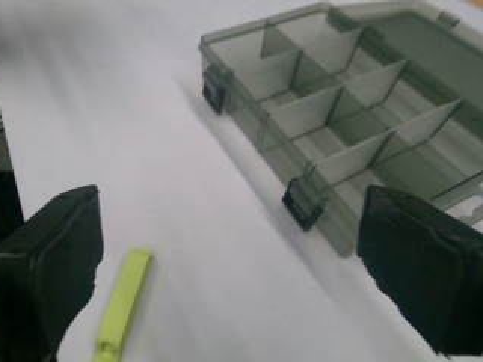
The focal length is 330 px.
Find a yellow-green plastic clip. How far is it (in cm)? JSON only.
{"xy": [126, 296], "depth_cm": 17.8}
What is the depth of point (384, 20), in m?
0.335
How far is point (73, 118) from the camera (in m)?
0.271
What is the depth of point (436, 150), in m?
0.247
